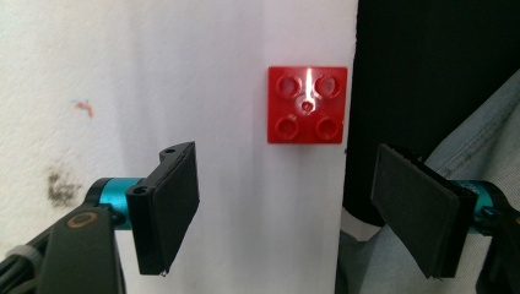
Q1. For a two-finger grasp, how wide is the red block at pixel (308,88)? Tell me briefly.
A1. To grasp the red block at pixel (308,88), the gripper must open about 2.9 cm.

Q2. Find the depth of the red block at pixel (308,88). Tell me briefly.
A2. From the lens, the red block at pixel (308,88) is about 10.0 cm away.

